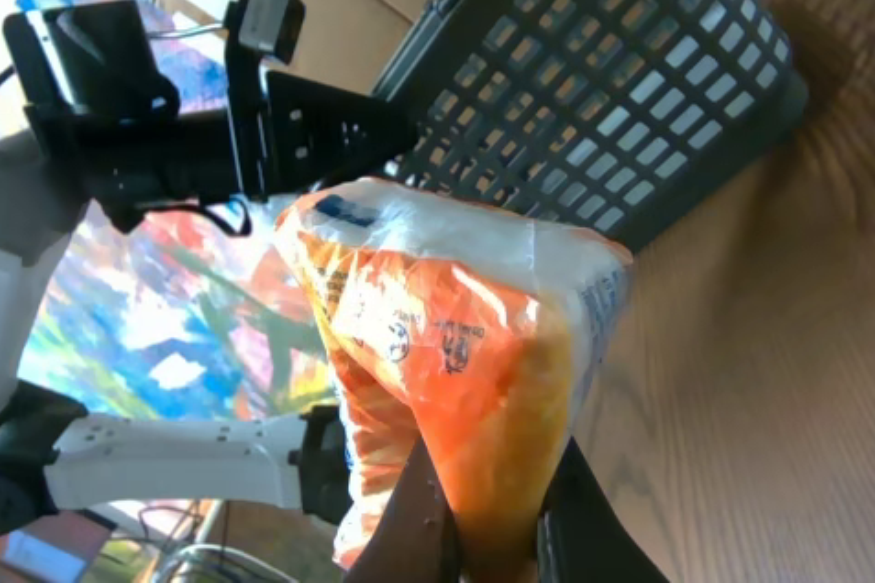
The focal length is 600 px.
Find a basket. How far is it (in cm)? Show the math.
Pixel: (598, 85)
Edges: (423, 17), (793, 124)
Size in the image = √((793 − 423)² + (124 − 17)²) = 385 px
True size ≈ 30.4 cm
Depth = focal length × true size / size in the image = 600 × 30.4 / 385 = 47.4 cm
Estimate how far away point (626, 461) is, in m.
0.431
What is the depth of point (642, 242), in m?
0.556
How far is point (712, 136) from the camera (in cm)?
47.9
